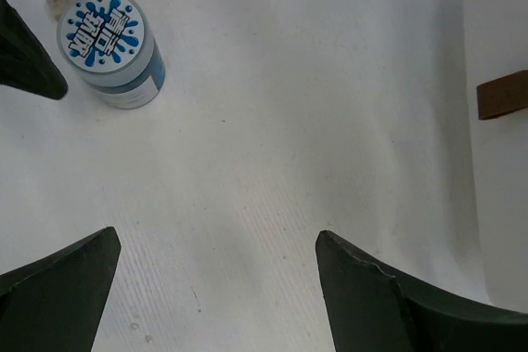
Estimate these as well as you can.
Input: Is the white label at (135, 97) less than 300 mm from where the fingers end? Yes or no?
Output: Yes.
